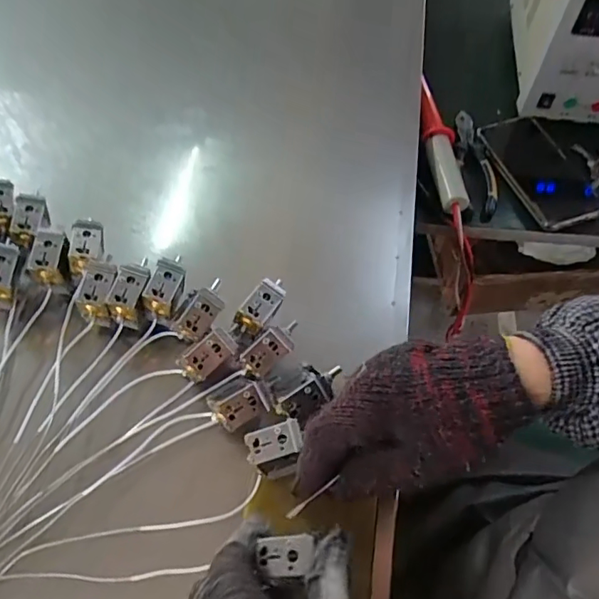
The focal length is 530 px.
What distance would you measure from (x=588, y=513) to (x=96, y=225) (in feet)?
1.334

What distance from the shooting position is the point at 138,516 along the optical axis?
43.0 cm

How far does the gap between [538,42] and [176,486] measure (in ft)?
2.137

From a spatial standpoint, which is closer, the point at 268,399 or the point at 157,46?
the point at 268,399

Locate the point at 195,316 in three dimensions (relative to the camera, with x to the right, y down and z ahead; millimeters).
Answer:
(-81, 13, 417)

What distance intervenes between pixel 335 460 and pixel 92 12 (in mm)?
576

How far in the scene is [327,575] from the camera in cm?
30.4

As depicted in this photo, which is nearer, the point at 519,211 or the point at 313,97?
the point at 519,211

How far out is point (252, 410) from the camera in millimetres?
385

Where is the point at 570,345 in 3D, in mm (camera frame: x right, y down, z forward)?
(156, 26, 305)

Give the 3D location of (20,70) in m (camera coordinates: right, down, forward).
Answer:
(-0.342, -0.280, 0.661)

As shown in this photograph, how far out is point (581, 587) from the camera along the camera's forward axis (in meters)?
0.222

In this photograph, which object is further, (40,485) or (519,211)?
(519,211)

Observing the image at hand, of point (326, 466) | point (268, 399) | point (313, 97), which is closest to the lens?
point (326, 466)

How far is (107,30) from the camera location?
0.629m

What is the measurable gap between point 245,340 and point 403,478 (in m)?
0.190

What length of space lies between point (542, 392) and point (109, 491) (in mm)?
330

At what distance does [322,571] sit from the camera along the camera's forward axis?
30.6cm

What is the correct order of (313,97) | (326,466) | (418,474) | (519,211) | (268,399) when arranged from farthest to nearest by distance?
1. (313,97)
2. (519,211)
3. (268,399)
4. (326,466)
5. (418,474)

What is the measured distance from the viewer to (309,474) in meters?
0.340

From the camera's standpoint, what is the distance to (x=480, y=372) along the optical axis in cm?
30.0

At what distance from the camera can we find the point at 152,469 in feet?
1.440

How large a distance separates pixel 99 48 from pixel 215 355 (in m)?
0.458
